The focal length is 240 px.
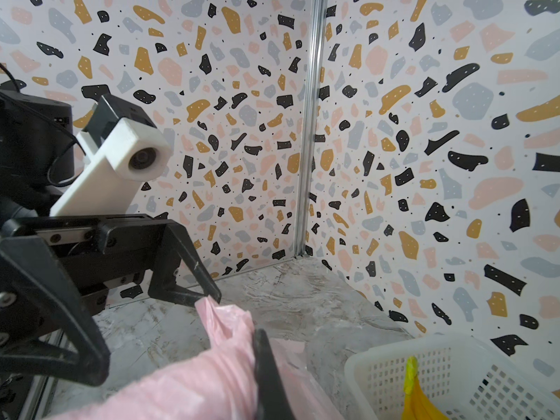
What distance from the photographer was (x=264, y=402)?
0.200 feet

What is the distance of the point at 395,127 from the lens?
1.861 feet

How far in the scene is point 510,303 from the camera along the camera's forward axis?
17.53 inches

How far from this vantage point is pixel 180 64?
1.854 ft

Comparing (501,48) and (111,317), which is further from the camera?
(111,317)

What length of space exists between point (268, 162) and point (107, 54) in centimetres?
48.1

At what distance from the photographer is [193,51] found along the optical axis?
57.3 cm

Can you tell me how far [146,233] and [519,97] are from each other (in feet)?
1.81

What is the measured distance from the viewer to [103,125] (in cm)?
13.3

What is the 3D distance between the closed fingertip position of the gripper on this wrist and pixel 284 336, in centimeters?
48.4

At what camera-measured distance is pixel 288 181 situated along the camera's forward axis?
82.1 centimetres

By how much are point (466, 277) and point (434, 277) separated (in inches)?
2.22

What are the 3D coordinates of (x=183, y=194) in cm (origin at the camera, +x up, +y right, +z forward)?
(4.2, -28.3, 65.2)

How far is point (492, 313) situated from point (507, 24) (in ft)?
1.45

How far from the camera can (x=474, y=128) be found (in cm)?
45.4

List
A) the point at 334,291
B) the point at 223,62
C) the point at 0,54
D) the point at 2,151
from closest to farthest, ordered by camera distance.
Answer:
the point at 2,151
the point at 0,54
the point at 223,62
the point at 334,291

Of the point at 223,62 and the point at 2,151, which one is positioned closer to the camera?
the point at 2,151

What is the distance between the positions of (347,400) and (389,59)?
65.0 cm

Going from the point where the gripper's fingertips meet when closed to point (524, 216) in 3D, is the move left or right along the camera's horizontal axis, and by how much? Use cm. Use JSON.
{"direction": "right", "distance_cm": 39.1}

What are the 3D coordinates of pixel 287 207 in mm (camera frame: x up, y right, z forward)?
(10, 22, 848)

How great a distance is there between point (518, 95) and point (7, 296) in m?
0.61

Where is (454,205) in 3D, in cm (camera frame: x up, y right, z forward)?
(0.9, 32.9, 49.3)

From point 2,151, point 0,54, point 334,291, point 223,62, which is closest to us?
point 2,151

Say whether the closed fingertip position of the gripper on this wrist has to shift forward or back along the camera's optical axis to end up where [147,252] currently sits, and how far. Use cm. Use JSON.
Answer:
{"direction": "forward", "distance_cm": 9.7}

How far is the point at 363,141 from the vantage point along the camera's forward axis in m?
0.64

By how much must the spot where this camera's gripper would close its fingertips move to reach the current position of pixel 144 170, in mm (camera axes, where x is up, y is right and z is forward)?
(76, -84, 58)

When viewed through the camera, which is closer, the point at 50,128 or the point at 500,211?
the point at 50,128
